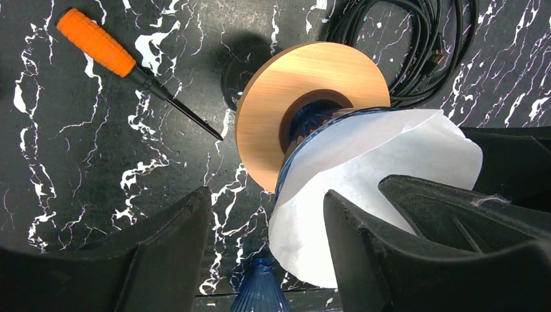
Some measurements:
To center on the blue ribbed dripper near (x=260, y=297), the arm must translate left.
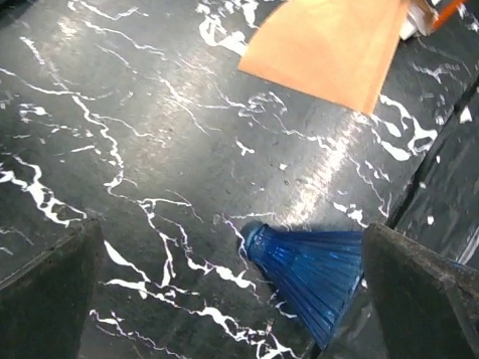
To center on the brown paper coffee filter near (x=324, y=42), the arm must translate right.
